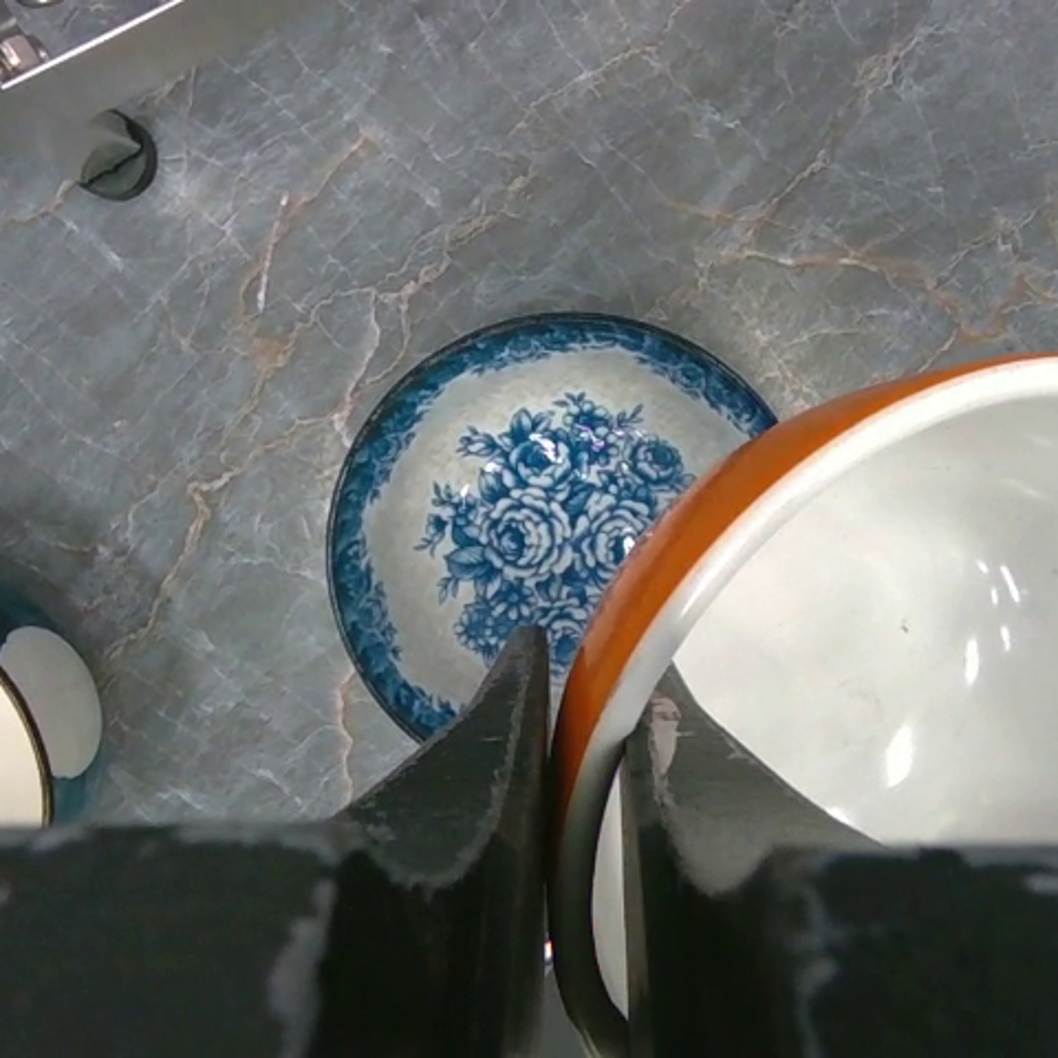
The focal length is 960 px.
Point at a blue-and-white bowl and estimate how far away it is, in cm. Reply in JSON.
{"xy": [547, 430], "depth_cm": 26.6}
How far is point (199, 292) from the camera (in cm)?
27.2
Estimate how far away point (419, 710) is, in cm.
24.0
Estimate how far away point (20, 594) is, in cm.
25.9
